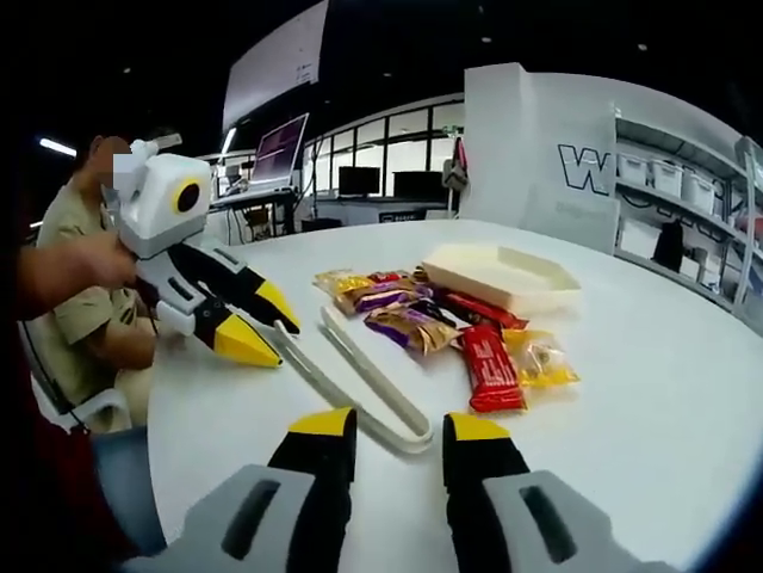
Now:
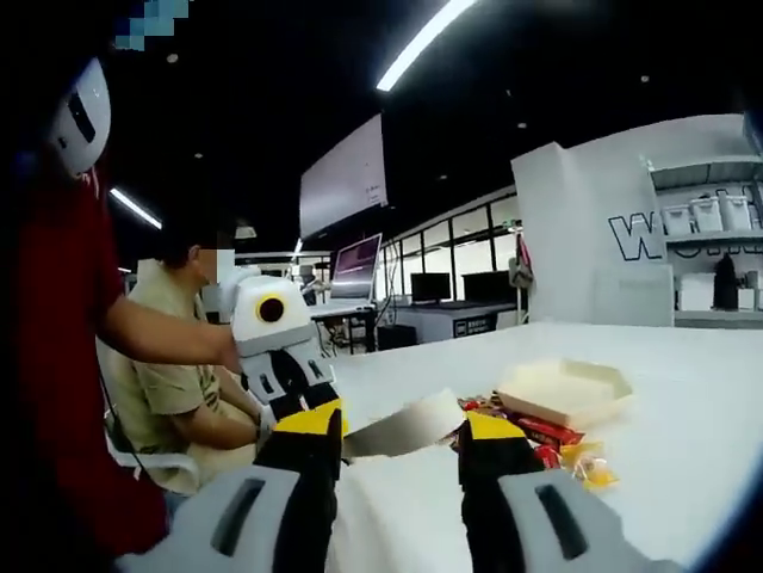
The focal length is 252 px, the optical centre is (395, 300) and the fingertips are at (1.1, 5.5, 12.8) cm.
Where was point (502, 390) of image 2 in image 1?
[429, 262]
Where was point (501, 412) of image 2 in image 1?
[427, 287]
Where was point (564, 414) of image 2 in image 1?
[505, 292]
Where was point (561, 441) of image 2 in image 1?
[502, 324]
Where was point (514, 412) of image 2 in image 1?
[442, 287]
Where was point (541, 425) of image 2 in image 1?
[476, 304]
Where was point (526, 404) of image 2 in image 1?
[457, 277]
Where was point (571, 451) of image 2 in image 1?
[517, 337]
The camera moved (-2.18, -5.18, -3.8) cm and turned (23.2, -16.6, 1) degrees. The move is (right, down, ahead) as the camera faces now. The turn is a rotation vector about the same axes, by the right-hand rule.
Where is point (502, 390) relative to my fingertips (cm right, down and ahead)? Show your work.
Same point in image 1: (429, 262)
Lens distortion: too large to triangulate
Depth by eye ≈ 29.9 cm
Right of the camera ≈ 14.3 cm
Down from the camera ≈ 12.1 cm
Offset = (right, down, depth) - fingertips = (14.3, 12.1, 29.9) - (1.1, 5.5, 12.8) = (13.2, 6.6, 17.1) cm
Between the fingers? no
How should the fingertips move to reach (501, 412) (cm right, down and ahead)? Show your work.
Same point in image 1: (427, 287)
Lens distortion: too large to triangulate
Depth by eye ≈ 28.5 cm
Right of the camera ≈ 13.8 cm
Down from the camera ≈ 14.7 cm
Offset = (right, down, depth) - fingertips = (13.8, 14.7, 28.5) - (1.1, 5.5, 12.8) = (12.7, 9.2, 15.7) cm
Between the fingers? no
